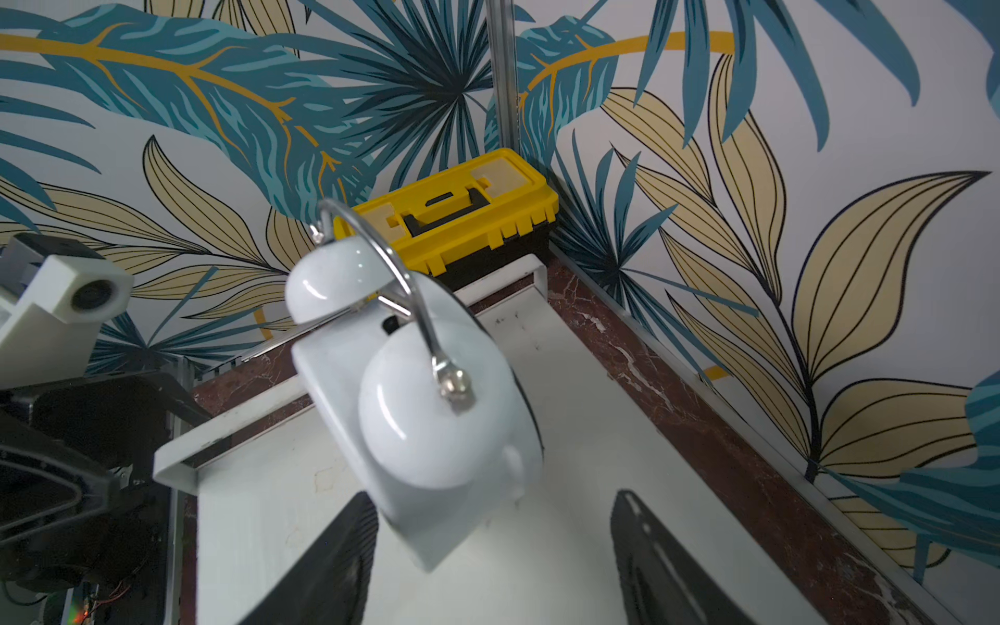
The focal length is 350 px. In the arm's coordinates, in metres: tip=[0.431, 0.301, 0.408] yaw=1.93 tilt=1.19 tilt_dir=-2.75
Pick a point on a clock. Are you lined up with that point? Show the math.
Clock: pixel (426, 412)
Spot straight below the gripper: (502, 550)
Error right in the image ≈ -0.014 m
Error up in the image ≈ 0.013 m
Image right, in the arm's axes = (cos(yaw), sin(yaw)) = (cos(1.93), sin(1.93)) = (-0.352, 0.936)
Image up, in the arm's axes = (-sin(yaw), cos(yaw)) = (-0.936, -0.352)
Move = error right × image right + error up × image up = -0.014 × (-0.352, 0.936) + 0.013 × (-0.936, -0.352) = (-0.007, -0.018) m
Target = tip + move = (0.431, 0.301) + (-0.007, -0.018) = (0.424, 0.283) m
Length of the move = √((-0.007)² + (-0.018)²) = 0.019 m
Lined up (within 0.02 m)? 0.019 < 0.02, so yes
